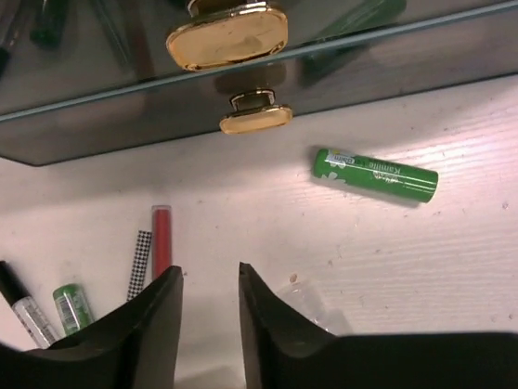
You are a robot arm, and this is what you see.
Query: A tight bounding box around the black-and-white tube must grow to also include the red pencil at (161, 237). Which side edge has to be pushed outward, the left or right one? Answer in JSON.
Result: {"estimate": "right"}
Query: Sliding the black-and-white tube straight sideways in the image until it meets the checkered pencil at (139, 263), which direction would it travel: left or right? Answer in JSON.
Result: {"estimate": "right"}
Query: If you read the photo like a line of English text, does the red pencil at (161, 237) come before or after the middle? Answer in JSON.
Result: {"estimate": "before"}
